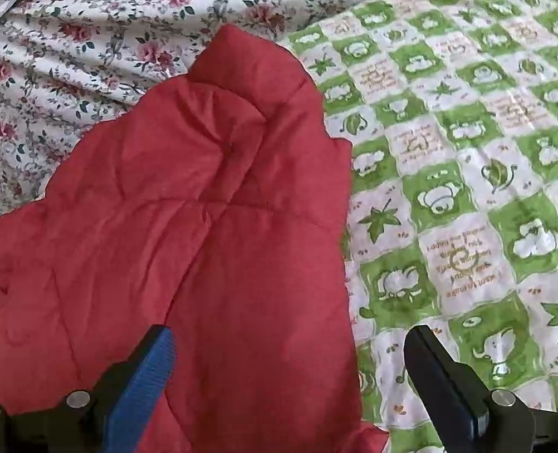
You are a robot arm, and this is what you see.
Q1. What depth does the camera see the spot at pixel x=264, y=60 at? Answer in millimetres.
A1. Approximately 213mm

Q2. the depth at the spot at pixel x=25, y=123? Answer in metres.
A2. Approximately 0.395m

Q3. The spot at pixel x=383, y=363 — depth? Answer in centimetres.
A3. Approximately 15.7cm

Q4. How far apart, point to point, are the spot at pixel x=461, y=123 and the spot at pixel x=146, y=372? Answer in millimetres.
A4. Approximately 233mm

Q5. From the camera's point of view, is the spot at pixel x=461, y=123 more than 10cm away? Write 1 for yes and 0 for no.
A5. 1

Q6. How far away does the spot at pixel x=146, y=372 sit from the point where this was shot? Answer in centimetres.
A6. Approximately 8.7cm

